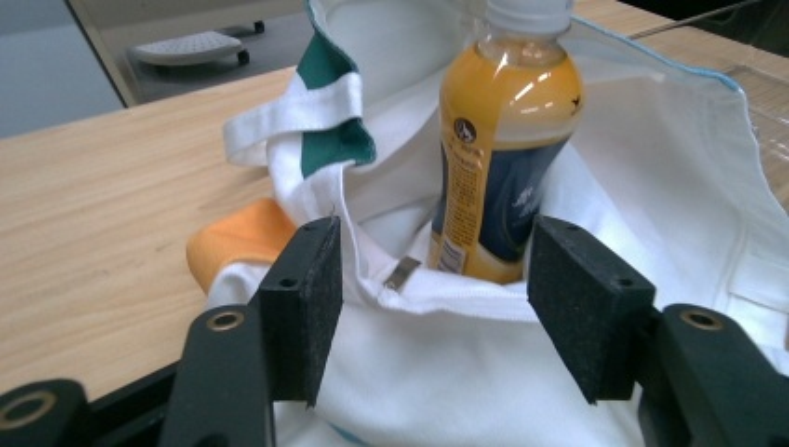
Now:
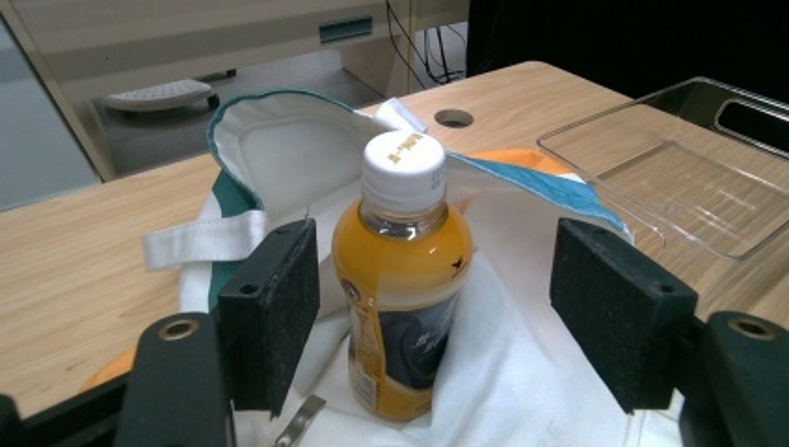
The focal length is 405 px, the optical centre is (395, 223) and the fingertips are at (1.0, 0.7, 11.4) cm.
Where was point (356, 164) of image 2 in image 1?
[445, 49]
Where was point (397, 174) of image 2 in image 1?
out of view
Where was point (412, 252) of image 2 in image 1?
[534, 80]
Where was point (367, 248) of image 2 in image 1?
[488, 78]
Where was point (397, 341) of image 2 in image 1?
[500, 193]
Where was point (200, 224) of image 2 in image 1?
[290, 97]
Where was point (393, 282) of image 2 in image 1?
[514, 112]
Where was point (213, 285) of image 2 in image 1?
[303, 158]
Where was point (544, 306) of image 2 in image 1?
[630, 191]
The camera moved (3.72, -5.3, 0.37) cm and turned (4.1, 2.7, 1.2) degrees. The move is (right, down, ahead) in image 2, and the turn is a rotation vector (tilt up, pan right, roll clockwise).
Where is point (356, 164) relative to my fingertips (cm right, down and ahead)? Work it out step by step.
Match in image 1: (445, 49)
Lens distortion: small
Corrected for the turn = (445, 49) rotated by (-4.1, -2.7, -1.2) degrees = (421, 82)
Parallax in y = 82 - 164 = -82 px
Pixels from centre = 82 - 223 = -141 px
Depth = (focal length * move down - pixels from centre * move ahead) / parallax = (405 * (-5.3) - (-141) * 0.37) / (-82) = (-2146.5 - (-52.17)) / (-82) = -2094.33 / (-82) = 25.5 cm
Right of the camera = (x - centre x) * depth / focal length = (356 - 395) * 25.5 / 405 = -2.5 cm
Down from the camera = (y - centre y) * depth / focal length = (164 - 223) * 25.5 / 405 = -3.7 cm
Offset = (right, down, depth) - fingertips = (-2.5, -3.7, 25.5) - (1.0, 0.7, 11.4) = (-3.5, -4.4, 14.1) cm
Between the fingers? no
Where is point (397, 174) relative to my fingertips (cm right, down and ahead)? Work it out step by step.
Match in image 1: out of view, so can't triangulate
Estimated depth: about 13.5 cm
Right of the camera = (x - centre x) * depth / focal length = (397 - 395) * 13.5 / 405 = 0.1 cm
Down from the camera = (y - centre y) * depth / focal length = (174 - 223) * 13.5 / 405 = -1.6 cm
Offset = (right, down, depth) - fingertips = (0.1, -1.6, 13.5) - (1.0, 0.7, 11.4) = (-0.9, -2.3, 2.1) cm
Between the fingers? no
